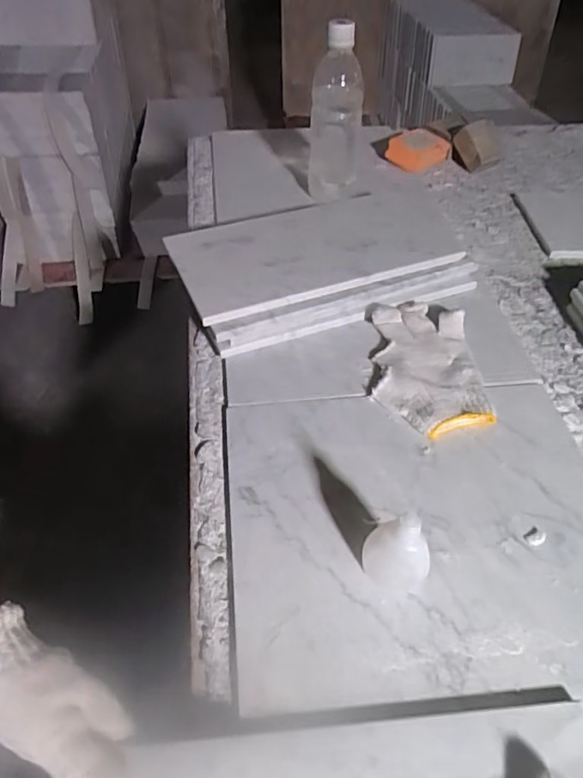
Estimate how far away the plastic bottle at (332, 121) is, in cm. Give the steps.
Opposite edges: (342, 18), (331, 200)
Actual size ≈ 23.1 cm
Apparent size = sqrt((342 - 331)^2 + (200 - 18)^2) = 182 px
Focal length ≈ 540 px
Depth = focal length * actual size / apparent size = 540 * 23.1 / 182 = 68.5 cm
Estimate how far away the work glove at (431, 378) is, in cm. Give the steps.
Opposite edges: (426, 303), (426, 438)
Actual size ≈ 13.0 cm
Apparent size = 438 - 303 = 135 px
Depth = focal length * actual size / apparent size = 540 * 13.0 / 135 = 52.0 cm
